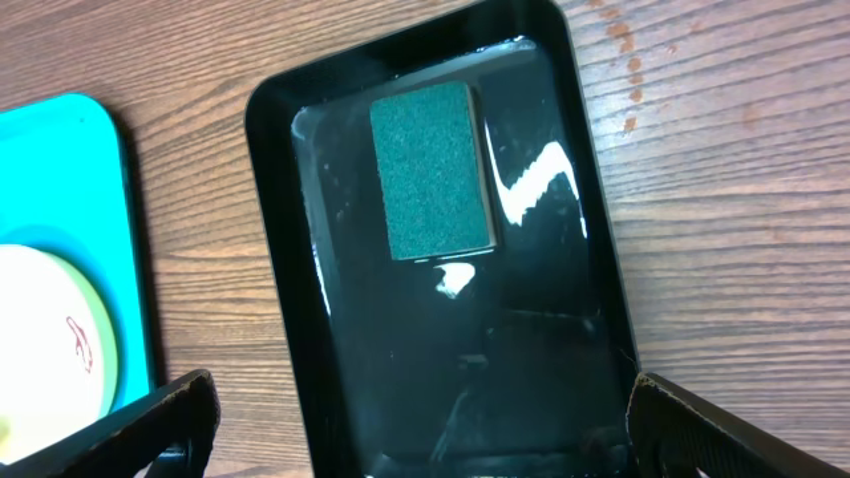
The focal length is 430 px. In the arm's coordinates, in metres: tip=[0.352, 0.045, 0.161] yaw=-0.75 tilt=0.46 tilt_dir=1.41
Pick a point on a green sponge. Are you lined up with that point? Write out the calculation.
Green sponge: at (423, 133)
Where the gripper would land: (497, 282)
Error right in the picture ≈ -0.038 m
Error up in the picture ≈ 0.085 m
Picture right, in the arm's axes = (cos(yaw), sin(yaw)) = (cos(-0.75), sin(-0.75)) = (0.732, -0.682)
Picture up, in the arm's axes = (-sin(yaw), cos(yaw)) = (0.682, 0.732)
Move = error right × picture right + error up × picture up = -0.038 × (0.732, -0.682) + 0.085 × (0.682, 0.732) = (0.030, 0.088) m
Target = tip + move = (0.352, 0.045) + (0.030, 0.088) = (0.382, 0.133) m
Length of the move = √(0.030² + 0.088²) = 0.093 m
Lined up (within 0.02 m)? 0.093 ≥ 0.02, so no
